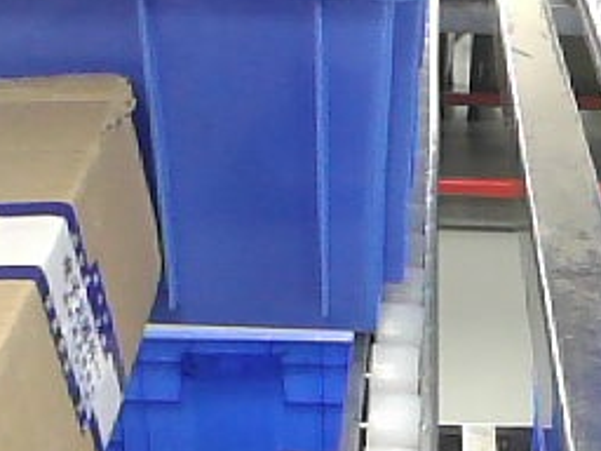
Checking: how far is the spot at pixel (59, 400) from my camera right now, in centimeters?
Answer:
Approximately 37.6 cm.
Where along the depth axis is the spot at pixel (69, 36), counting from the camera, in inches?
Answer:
17.1 in from the camera.
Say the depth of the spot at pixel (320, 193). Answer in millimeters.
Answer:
That's 467 mm.
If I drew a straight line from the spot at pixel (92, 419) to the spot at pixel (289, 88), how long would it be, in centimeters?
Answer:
roughly 14.1 cm
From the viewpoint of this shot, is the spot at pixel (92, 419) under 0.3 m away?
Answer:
no
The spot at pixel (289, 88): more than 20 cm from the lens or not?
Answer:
yes
